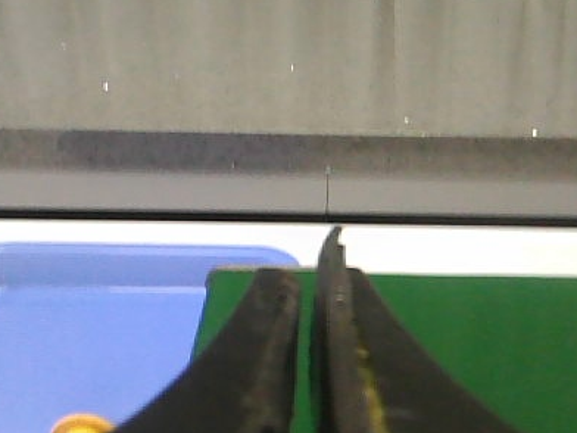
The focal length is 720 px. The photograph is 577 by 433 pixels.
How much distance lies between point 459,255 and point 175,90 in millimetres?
316

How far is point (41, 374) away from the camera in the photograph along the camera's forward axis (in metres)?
0.493

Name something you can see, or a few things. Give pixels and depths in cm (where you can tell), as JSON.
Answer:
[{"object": "blue bin", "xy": [3, 270], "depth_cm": 57.2}, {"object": "button", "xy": [83, 430]}]

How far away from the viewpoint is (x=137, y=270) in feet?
1.866

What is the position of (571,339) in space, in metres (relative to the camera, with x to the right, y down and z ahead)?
(0.160, 0.069, 0.414)

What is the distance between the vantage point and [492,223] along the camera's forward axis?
0.659 meters

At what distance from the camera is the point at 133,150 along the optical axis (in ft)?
2.075

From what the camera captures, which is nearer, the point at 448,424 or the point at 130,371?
the point at 448,424

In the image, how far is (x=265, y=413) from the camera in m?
0.075

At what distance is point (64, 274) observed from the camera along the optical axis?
1.880ft

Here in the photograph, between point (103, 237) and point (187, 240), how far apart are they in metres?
0.074

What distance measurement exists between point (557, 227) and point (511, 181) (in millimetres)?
68

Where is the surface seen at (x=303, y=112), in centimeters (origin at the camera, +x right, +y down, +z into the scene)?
(1.4, -9.5, 65.9)

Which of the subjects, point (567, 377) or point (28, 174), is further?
point (28, 174)

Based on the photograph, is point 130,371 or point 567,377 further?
point 130,371

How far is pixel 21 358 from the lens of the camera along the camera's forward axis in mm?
508

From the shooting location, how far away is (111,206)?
2.184ft

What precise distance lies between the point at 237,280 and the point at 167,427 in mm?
392
